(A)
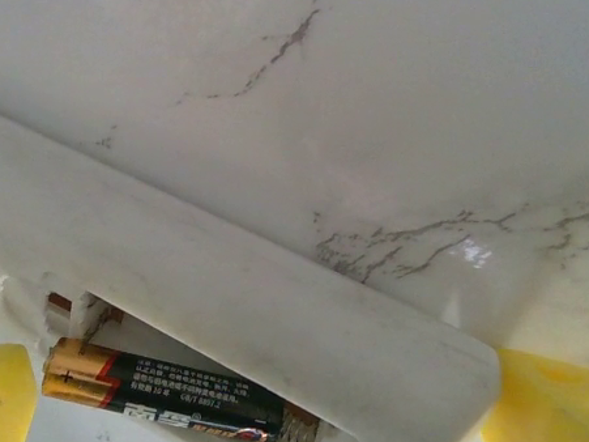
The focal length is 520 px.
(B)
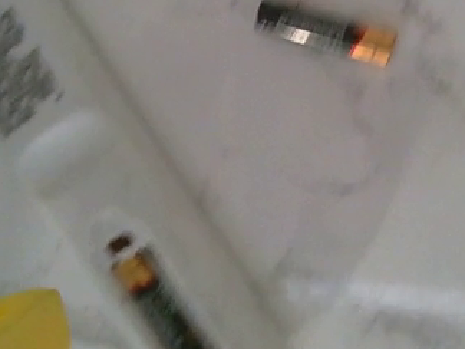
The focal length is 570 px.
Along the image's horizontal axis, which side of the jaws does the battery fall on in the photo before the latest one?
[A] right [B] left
[B] left

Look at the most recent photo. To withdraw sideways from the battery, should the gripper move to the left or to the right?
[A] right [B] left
[B] left

